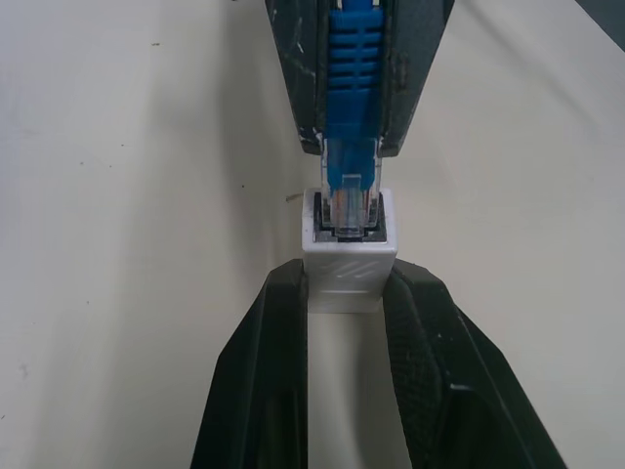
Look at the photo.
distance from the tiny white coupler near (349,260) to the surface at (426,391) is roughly 3.1 cm
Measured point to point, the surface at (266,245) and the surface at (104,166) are 6.4 cm apart.
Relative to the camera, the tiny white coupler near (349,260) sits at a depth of 8.4 cm.
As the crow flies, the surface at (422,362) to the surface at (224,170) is 9.0 cm.
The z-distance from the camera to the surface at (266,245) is 11.3 cm.
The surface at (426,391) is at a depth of 6.4 cm.
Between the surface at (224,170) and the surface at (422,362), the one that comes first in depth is the surface at (422,362).
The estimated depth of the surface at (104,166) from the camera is 12.7 cm.
